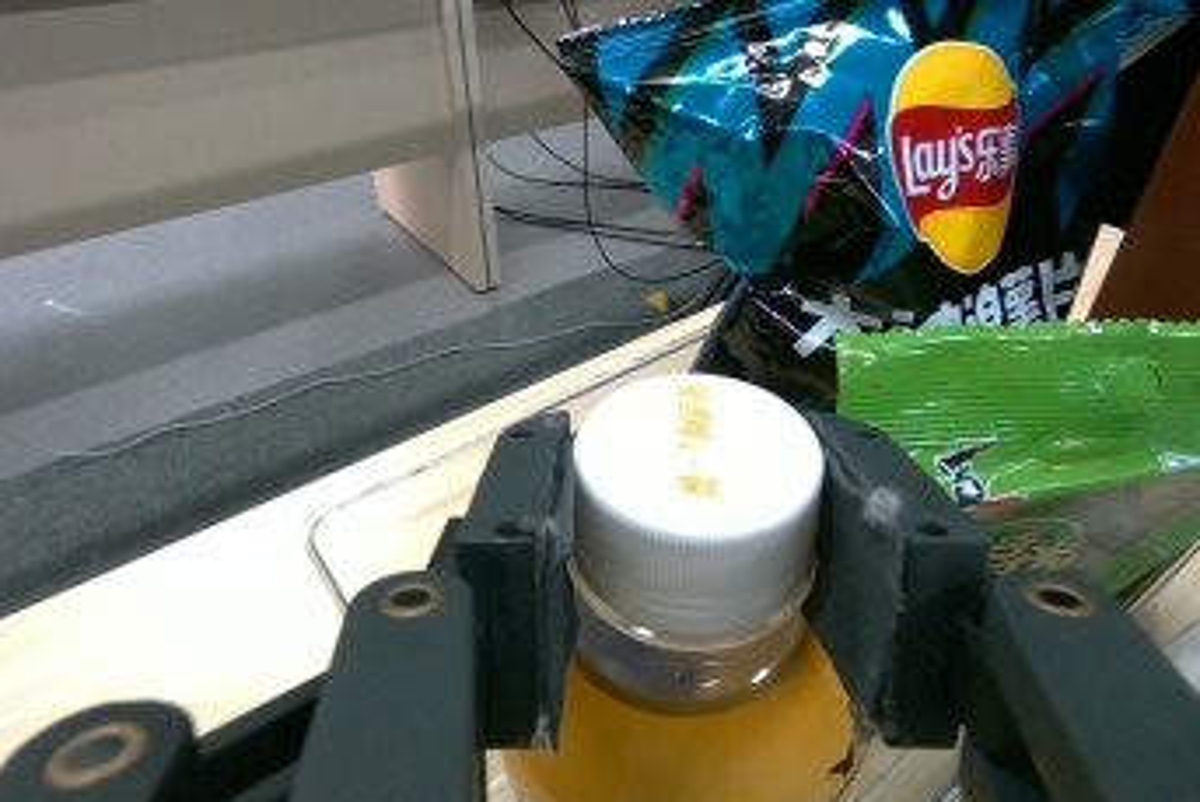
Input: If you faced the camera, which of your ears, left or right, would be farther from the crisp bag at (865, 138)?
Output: right
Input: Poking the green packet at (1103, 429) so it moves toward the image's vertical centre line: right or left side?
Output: right
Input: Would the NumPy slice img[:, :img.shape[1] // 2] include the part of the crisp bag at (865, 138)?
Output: no
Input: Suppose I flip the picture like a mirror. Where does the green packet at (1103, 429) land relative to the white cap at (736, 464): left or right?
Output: left
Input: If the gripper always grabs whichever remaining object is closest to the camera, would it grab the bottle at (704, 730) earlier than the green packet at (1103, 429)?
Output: yes
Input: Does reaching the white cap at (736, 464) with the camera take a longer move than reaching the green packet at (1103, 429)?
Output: no
